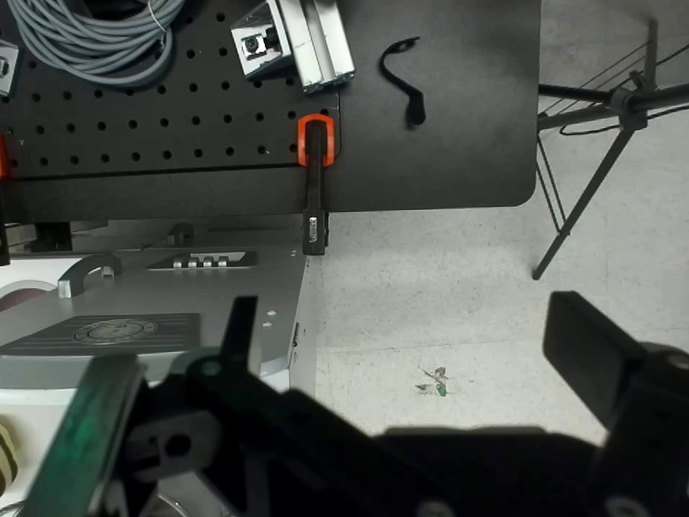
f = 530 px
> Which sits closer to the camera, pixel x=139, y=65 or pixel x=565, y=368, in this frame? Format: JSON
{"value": "pixel x=565, y=368"}
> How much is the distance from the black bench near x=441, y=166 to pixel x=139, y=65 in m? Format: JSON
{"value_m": 0.246}
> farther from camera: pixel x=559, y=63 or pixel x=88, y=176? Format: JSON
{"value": "pixel x=559, y=63"}
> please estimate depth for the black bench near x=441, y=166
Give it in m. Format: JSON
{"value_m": 0.416}
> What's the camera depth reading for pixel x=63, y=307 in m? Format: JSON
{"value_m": 0.430}
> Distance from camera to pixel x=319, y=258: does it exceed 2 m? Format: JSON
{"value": false}
